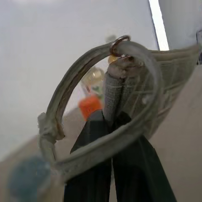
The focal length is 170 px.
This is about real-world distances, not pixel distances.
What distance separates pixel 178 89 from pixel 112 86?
57 mm

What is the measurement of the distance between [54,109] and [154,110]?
50 millimetres

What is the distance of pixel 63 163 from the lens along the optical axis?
0.221ft

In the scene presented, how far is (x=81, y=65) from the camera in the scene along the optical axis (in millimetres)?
75

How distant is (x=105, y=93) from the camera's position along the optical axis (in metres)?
0.08

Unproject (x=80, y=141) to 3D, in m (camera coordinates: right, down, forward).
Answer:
(-0.009, 0.018, 0.071)

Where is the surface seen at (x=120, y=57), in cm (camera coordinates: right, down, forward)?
(0.8, -1.9, 7.2)

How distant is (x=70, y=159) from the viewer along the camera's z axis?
68mm

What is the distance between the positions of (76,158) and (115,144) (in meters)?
0.02

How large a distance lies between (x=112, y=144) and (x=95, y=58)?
1.51 inches

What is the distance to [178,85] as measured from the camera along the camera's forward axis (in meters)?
0.11

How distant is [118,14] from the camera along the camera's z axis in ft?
2.84

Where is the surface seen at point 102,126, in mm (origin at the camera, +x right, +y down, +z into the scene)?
(1, 11, 75)

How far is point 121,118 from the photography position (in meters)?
0.08

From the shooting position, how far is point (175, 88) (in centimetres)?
10.5

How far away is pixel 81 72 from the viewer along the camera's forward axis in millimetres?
75

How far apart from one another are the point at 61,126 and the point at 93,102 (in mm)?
311
